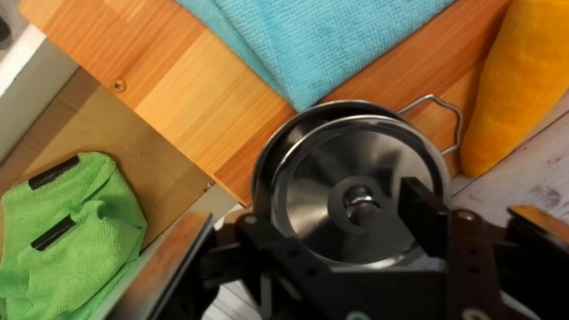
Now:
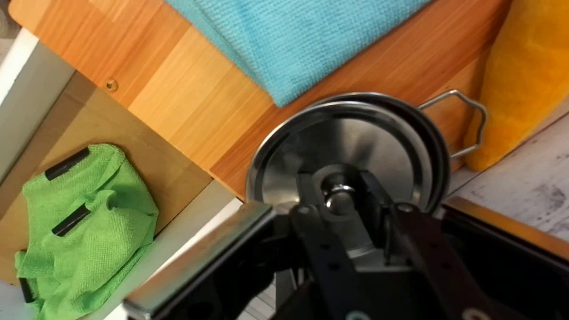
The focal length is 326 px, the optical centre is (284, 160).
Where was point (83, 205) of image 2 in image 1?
[68, 217]
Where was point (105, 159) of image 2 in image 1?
[94, 169]
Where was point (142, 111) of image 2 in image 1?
[149, 112]
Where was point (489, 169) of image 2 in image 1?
[485, 174]
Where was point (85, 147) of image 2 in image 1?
[75, 155]
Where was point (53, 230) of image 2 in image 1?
[32, 244]
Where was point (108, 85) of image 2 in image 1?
[116, 85]
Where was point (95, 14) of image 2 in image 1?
[109, 14]
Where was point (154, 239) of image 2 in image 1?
[139, 254]
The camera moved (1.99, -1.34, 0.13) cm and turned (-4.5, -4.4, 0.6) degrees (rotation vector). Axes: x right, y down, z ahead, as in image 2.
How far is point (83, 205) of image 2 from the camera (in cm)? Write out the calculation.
Match in image 1: (68, 217)
Lens distortion: small
With the camera's turn undone = (68, 217) rotated by (4.5, 4.4, -0.6) degrees = (105, 191)
Shift in x = 105 - 83 = 22 px
Pixels from centre = 105 - 284 = -179 px
Depth = (focal length × move right - pixels from centre × move ahead) / shift = (326 × 1.99 - (-179) × 0.13) / 22 = (648.74 - (-23.27)) / 22 = 672.01 / 22 = 30.5 cm
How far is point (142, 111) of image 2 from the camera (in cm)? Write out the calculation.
Match in image 1: (149, 112)
Lens distortion: small
With the camera's turn undone = (149, 112) rotated by (4.5, 4.4, -0.6) degrees = (175, 89)
Shift in x = 175 - 142 = 33 px
Pixels from centre = 175 - 284 = -109 px
Depth = (focal length × move right - pixels from centre × move ahead) / shift = (326 × 1.99 - (-109) × 0.13) / 33 = (648.74 - (-14.17)) / 33 = 662.91 / 33 = 20.1 cm
